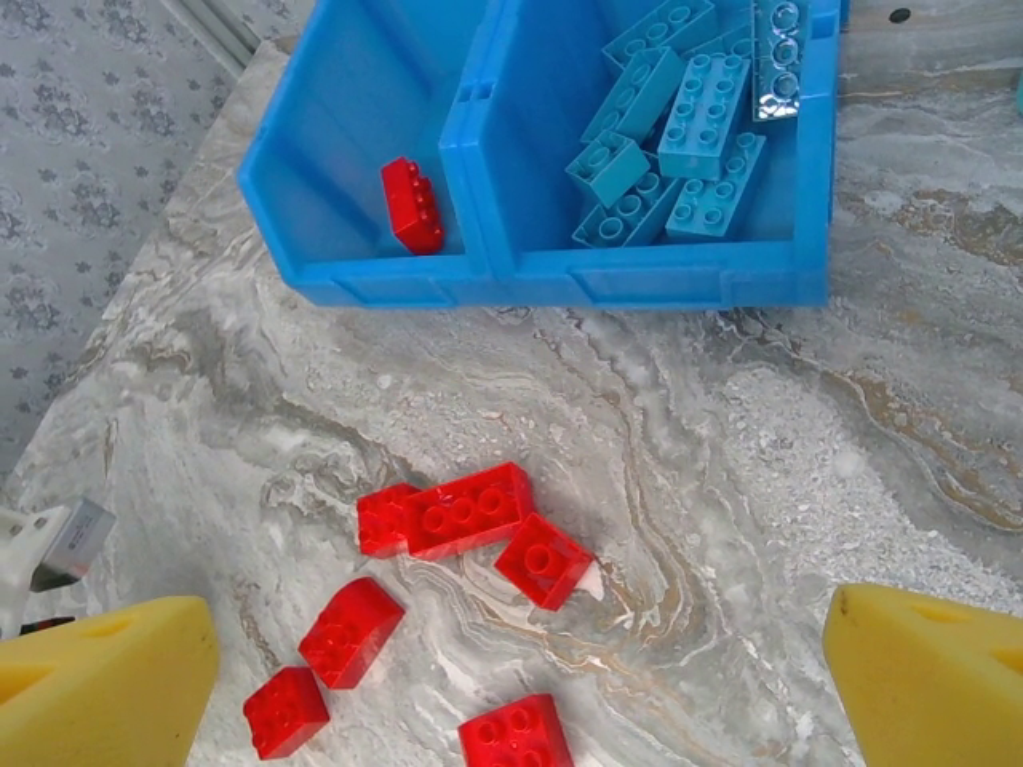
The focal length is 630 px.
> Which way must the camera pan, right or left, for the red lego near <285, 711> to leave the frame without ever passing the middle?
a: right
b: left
a
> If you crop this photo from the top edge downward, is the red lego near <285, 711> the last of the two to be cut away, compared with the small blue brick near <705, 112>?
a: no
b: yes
b
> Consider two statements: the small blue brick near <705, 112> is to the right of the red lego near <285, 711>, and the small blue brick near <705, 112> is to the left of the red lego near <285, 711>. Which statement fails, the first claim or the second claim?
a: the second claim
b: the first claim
a
